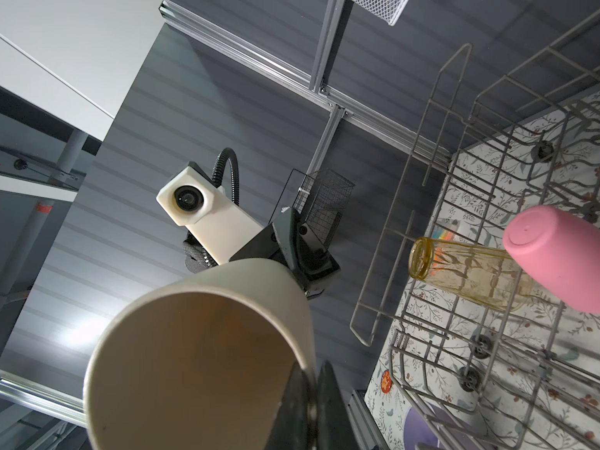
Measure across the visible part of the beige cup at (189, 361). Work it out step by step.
Physical size ≈ 7.0 cm
Edges: (90, 361), (314, 361)
Size in pixels = 314 - 90 = 224 px
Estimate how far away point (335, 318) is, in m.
0.79
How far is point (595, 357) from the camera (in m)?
0.30
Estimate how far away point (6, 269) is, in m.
1.94
